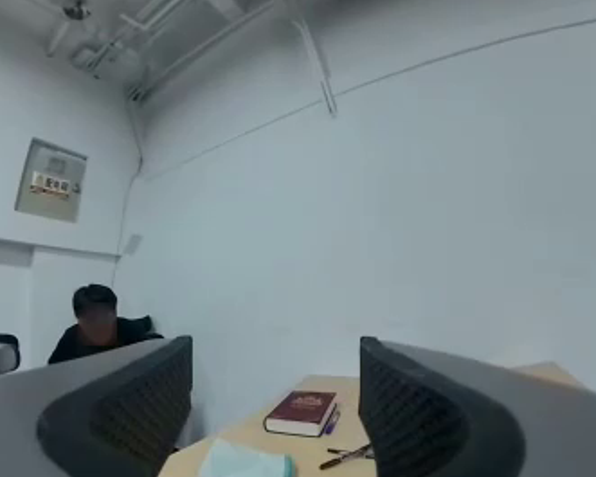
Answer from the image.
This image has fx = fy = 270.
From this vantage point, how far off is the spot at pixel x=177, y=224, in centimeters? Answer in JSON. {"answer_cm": 171.5}
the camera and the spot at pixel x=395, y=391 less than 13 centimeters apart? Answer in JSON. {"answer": true}
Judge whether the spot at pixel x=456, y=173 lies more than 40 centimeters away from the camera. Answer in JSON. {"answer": true}
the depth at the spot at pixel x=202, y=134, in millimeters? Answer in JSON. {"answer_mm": 1729}
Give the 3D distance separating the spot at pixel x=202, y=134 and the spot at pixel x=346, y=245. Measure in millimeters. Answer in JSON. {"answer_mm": 1271}
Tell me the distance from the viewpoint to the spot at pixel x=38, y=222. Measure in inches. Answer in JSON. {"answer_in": 52.0}
